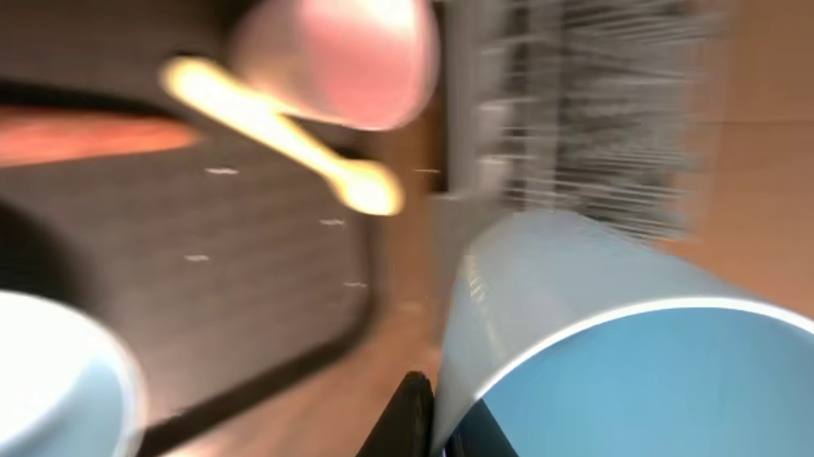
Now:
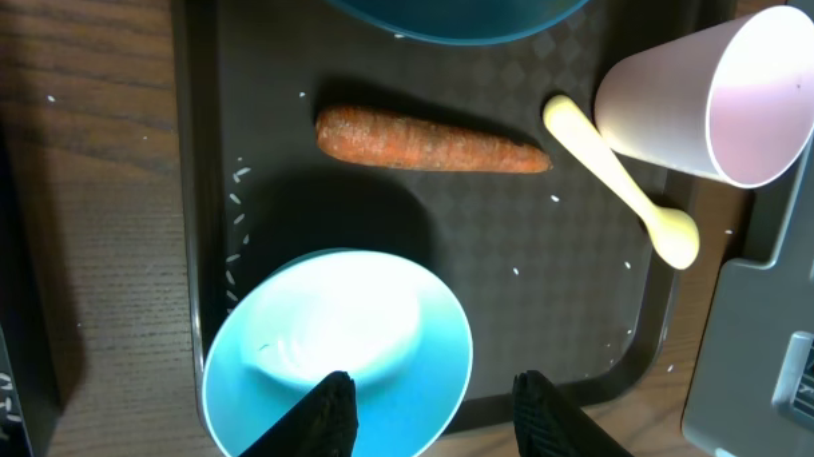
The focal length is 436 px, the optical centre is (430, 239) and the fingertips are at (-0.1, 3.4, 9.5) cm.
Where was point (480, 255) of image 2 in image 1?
[140, 252]
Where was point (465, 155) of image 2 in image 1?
[52, 140]
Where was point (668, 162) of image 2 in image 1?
[321, 117]
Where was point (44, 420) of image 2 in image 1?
out of view
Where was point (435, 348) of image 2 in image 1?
[96, 400]
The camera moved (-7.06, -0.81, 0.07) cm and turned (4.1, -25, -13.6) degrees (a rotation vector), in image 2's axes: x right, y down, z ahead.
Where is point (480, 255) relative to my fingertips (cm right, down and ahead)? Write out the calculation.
In image 1: (140, 252)
Lens distortion: small
Without the rotation = (140, 252) rotated by (-4.1, 25, 13.6) degrees = (363, 242)
Parallax in x = 363 - 480 = -117 px
Pixels from centre = 363 - 430 = -67 px
Depth = (focal length · move right - pixels from centre · move ahead) / parallax = (436 · (-7.06) - (-67) · 0.07) / (-117) = (-3078.16 - (-4.69)) / (-117) = -3073.47 / (-117) = 26.3 cm
Right of the camera = (x - centre x) · depth / focal length = (480 - 430) · 26.3 / 436 = 3.0 cm
Down from the camera = (y - centre y) · depth / focal length = (255 - 239) · 26.3 / 436 = 1.0 cm
From the fingertips = (right, down, depth) - fingertips = (3.0, 1.0, 26.3) - (-0.1, 3.4, 9.5) = (3.1, -2.4, 16.8) cm
If I closed now, would that point be between the fingertips? no
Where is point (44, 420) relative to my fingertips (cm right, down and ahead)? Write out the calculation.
In image 1: out of view, so can't triangulate
Depth ≈ 18.0 cm
Right of the camera ≈ -16.2 cm
Down from the camera ≈ 7.6 cm
From the fingertips = (right, down, depth) - fingertips = (-16.2, 7.6, 18.0) - (-0.1, 3.4, 9.5) = (-16.1, 4.2, 8.5) cm
If I closed now, would that point be between the fingertips? no
